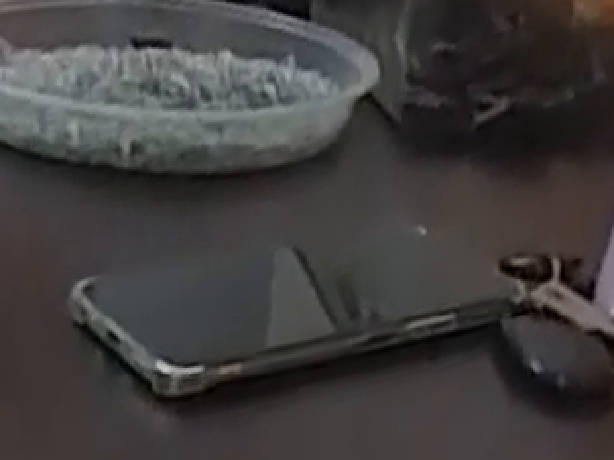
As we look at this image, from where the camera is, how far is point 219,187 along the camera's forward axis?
0.678 m

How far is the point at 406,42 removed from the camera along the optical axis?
821 millimetres

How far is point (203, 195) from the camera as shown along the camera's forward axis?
668 millimetres

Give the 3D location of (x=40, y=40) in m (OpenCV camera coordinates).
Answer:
(-0.159, -0.114, 0.843)

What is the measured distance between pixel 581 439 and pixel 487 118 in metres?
0.291

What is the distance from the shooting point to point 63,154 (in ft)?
2.256

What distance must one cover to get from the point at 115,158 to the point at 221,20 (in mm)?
204

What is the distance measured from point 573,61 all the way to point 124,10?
27.2cm

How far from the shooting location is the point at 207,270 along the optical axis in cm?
58.8

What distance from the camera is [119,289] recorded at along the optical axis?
56.9 cm

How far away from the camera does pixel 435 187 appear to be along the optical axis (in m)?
0.730

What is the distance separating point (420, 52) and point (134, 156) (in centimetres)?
21.5

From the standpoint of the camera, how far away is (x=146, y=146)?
67.2cm

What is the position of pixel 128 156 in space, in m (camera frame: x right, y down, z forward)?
(-0.084, -0.035, 0.672)

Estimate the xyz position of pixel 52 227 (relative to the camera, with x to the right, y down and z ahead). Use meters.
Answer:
(-0.123, -0.001, 0.685)

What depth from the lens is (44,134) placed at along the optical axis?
688mm
